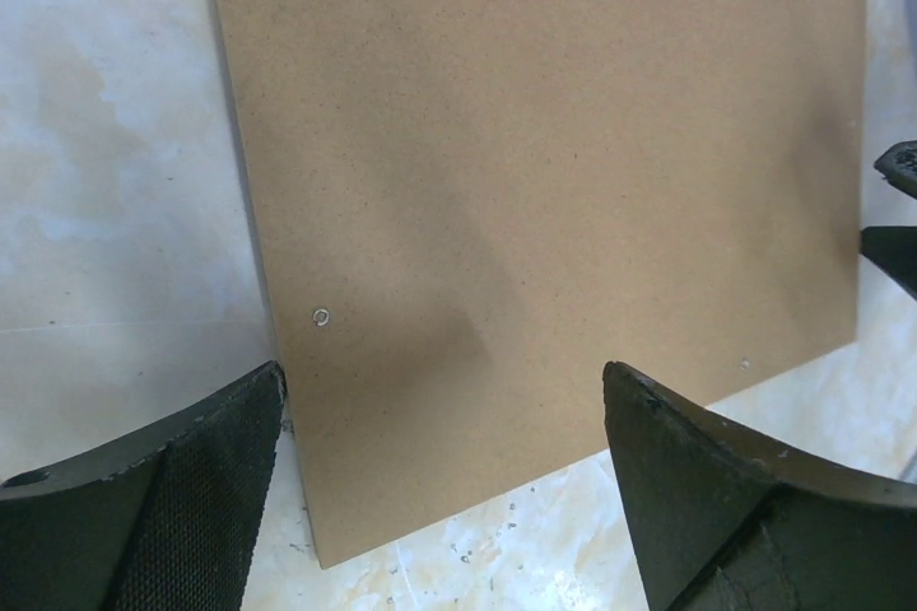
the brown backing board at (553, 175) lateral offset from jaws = Right: 0.037 meters
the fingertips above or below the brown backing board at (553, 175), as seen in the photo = Below
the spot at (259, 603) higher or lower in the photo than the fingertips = Lower
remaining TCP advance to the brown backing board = 0.075 meters
